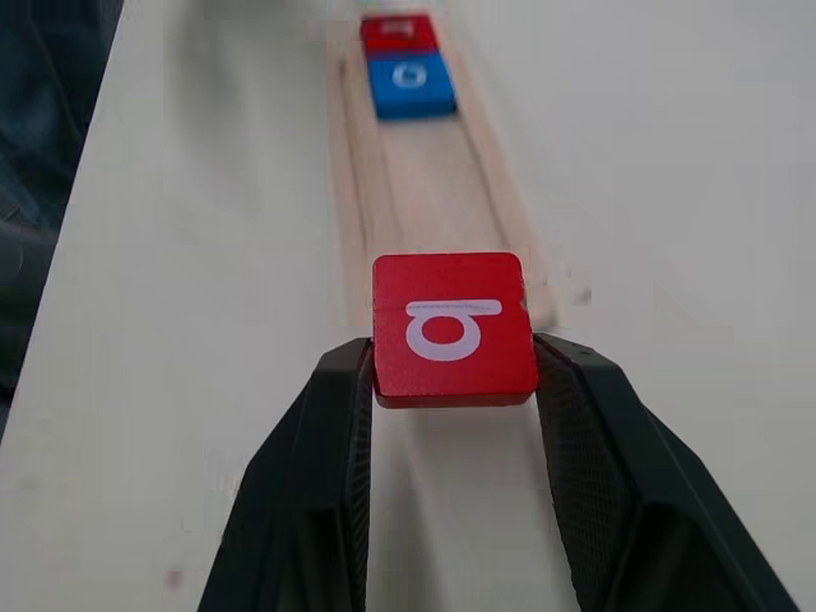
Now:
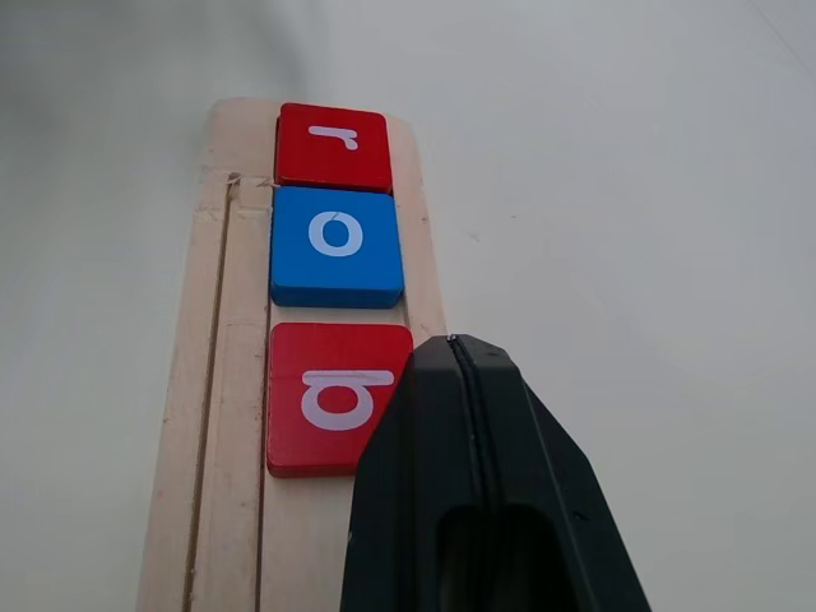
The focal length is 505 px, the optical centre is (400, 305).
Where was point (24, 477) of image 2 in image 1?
[251, 207]
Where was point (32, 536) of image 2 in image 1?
[262, 230]
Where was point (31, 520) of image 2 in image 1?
[260, 225]
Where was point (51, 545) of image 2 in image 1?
[273, 233]
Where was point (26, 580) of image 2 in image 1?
[265, 248]
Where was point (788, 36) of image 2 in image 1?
out of view
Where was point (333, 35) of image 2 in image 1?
out of view
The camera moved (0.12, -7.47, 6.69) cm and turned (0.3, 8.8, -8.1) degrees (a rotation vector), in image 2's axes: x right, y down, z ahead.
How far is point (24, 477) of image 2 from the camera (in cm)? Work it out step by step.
In image 1: (251, 207)
Lens distortion: small
With the camera's turn undone = (251, 207) rotated by (-0.3, -8.8, 8.1) degrees = (179, 177)
Shift in y = 177 - 477 = -300 px
Pixels from centre = 177 - 305 = -128 px
Depth = (focal length * move down - pixels from centre * move ahead) / shift = (505 * (-7.47) - (-128) * 6.69) / (-300) = (-3772.35 - (-856.32)) / (-300) = -2916.03 / (-300) = 9.7 cm
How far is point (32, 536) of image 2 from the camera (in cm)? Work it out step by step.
In image 1: (262, 230)
Lens distortion: small
With the camera's turn undone = (262, 230) rotated by (-0.3, -8.8, 8.1) degrees = (187, 203)
Shift in y = 203 - 536 = -333 px
Pixels from centre = 203 - 305 = -102 px
Depth = (focal length * move down - pixels from centre * move ahead) / shift = (505 * (-7.47) - (-102) * 6.69) / (-333) = (-3772.35 - (-682.38)) / (-333) = -3089.97 / (-333) = 9.3 cm
